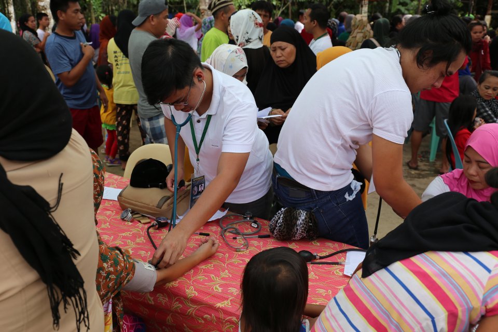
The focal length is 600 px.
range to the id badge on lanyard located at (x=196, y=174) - 219.6 centimetres
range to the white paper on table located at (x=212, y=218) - 216.6 centimetres
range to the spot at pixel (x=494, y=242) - 136.9 centimetres
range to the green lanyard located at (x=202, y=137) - 205.2 centimetres
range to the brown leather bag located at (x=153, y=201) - 213.2 centimetres
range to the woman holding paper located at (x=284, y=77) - 320.6 centimetres
